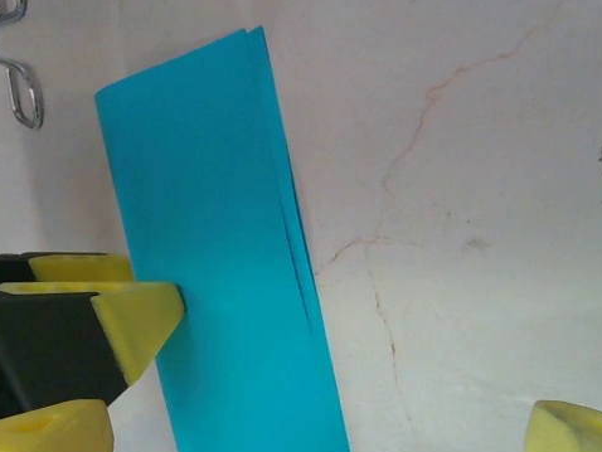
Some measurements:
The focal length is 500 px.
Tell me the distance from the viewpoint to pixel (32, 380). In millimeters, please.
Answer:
Looks like 162 mm.
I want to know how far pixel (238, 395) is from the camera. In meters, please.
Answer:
Approximately 0.203 m.
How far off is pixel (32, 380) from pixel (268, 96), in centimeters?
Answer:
~12.3 cm
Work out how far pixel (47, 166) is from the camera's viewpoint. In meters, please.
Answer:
Maybe 0.333 m.
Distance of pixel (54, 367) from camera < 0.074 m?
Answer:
no
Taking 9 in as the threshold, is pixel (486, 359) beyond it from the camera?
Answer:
no
